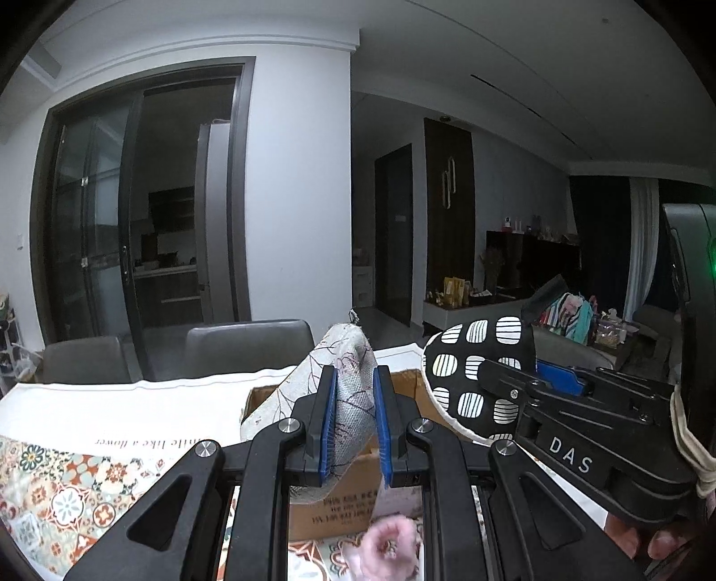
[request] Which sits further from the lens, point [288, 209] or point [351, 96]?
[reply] Point [351, 96].
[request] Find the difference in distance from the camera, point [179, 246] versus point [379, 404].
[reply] 290.9 centimeters.
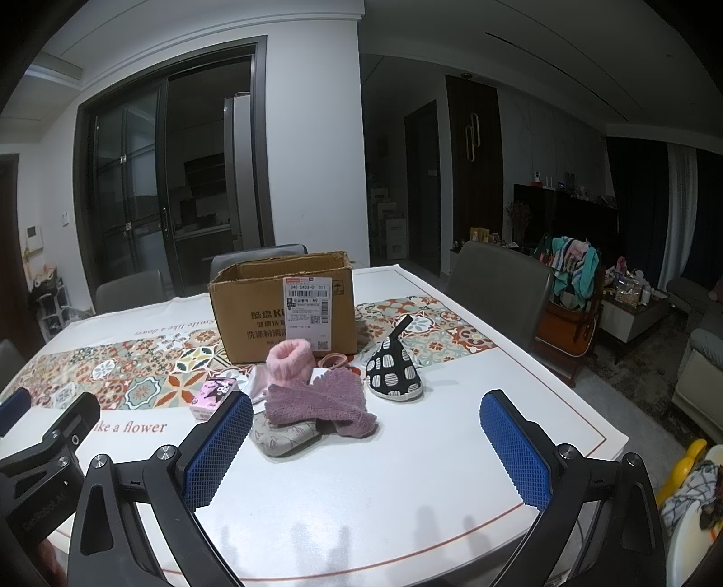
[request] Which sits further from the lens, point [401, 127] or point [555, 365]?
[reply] Point [401, 127].
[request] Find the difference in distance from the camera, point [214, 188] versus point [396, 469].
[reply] 288.1 centimeters.
